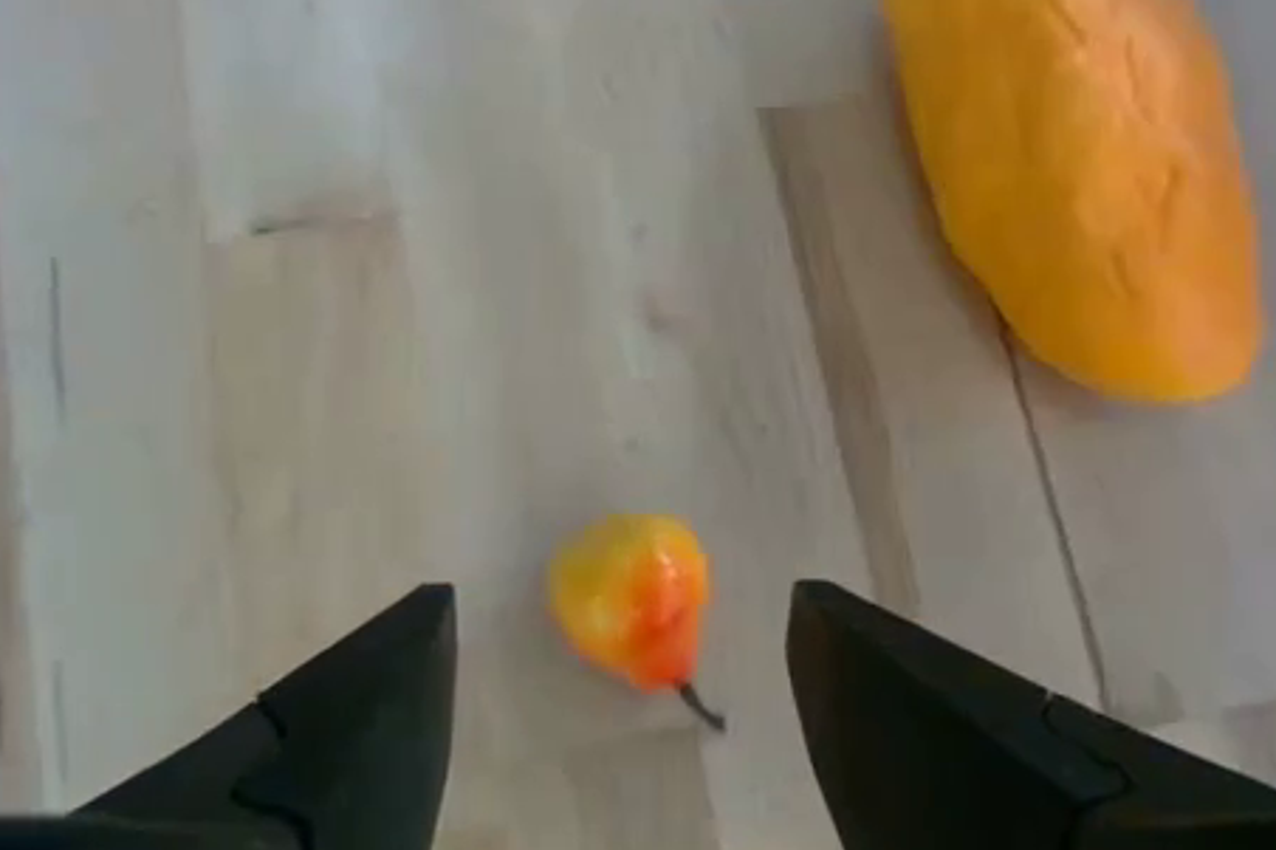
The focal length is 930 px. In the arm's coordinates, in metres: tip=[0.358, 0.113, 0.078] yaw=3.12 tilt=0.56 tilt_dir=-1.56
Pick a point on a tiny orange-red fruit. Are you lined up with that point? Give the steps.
Tiny orange-red fruit: at (630, 600)
Spot straight below the gripper: (622, 643)
Error right in the image ≈ 0.002 m
Error up in the image ≈ 0.008 m
Image right, in the arm's axes = (cos(yaw), sin(yaw)) = (cos(3.12), sin(3.12)) = (-1.000, 0.022)
Image up, in the arm's axes = (-sin(yaw), cos(yaw)) = (-0.022, -1.000)
Move = error right × image right + error up × image up = 0.002 × (-1.000, 0.022) + 0.008 × (-0.022, -1.000) = (-0.002, -0.008) m
Goal = tip + move = (0.358, 0.113) + (-0.002, -0.008) = (0.356, 0.105) m
Distance to move = √((-0.002)² + (-0.008)²) = 0.008 m
Lined up (within 0.02 m)? 0.008 < 0.02, so yes
